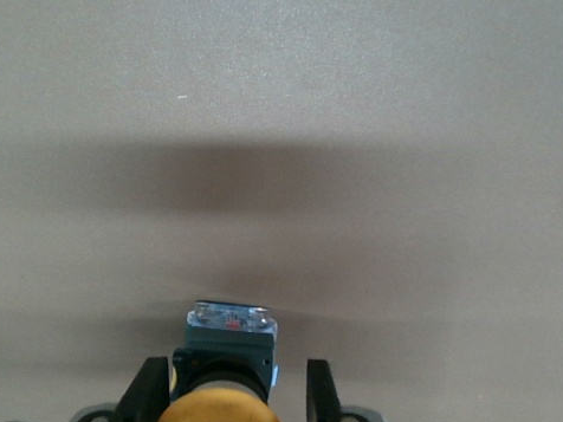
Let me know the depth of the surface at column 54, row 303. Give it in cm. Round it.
20 centimeters
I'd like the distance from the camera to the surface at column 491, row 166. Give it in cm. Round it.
19 centimeters
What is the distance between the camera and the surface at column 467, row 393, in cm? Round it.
21 centimeters
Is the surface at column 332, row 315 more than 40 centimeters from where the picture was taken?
nope
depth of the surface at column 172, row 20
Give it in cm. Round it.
18 centimeters
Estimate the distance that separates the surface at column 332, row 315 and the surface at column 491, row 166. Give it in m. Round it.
0.09 meters
